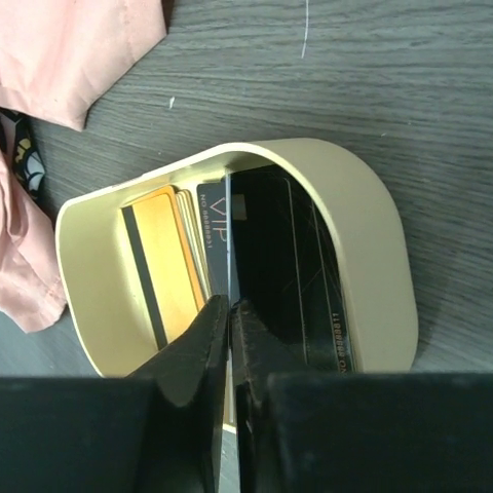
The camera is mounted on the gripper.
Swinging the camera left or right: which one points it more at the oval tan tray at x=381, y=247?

Right

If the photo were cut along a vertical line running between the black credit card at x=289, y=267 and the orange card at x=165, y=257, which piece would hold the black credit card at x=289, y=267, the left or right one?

Right

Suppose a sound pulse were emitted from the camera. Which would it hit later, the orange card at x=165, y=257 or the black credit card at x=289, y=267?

The orange card

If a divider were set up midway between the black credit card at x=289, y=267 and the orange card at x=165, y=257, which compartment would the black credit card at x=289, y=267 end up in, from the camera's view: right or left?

Right

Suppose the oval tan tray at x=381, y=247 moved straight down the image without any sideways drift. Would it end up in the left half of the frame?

No

